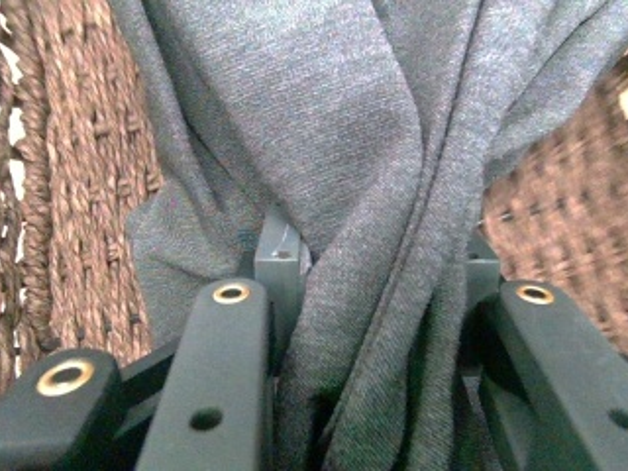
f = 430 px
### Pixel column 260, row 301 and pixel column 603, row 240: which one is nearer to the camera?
Going with pixel column 260, row 301.

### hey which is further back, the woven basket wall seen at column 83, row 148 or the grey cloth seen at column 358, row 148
The woven basket wall is farther.

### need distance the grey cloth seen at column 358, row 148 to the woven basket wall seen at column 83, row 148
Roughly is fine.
~0.14 meters

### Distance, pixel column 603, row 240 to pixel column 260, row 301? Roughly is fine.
0.17 meters

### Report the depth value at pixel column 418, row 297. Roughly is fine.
About 0.07 meters from the camera.

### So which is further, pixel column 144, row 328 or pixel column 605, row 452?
That's pixel column 144, row 328.

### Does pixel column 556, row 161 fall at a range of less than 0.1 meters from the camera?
No

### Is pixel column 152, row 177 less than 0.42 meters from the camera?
Yes

